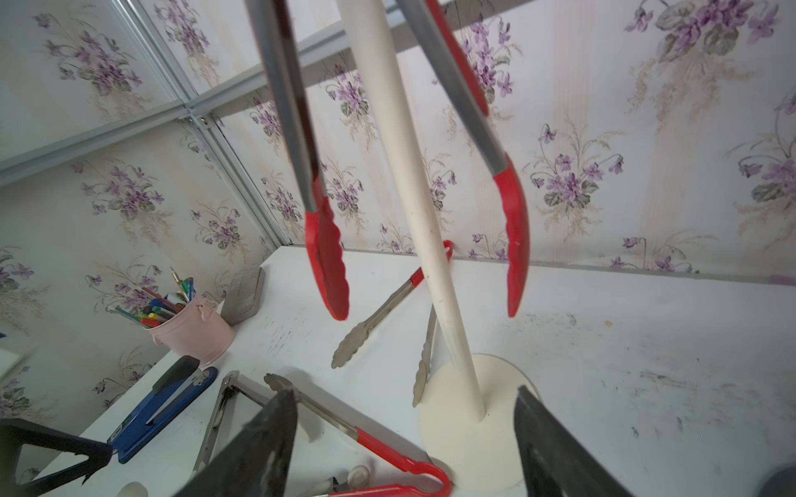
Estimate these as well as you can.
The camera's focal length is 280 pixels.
Is the cream pole located at the right of the gripper, in this picture? (Y/N)
N.

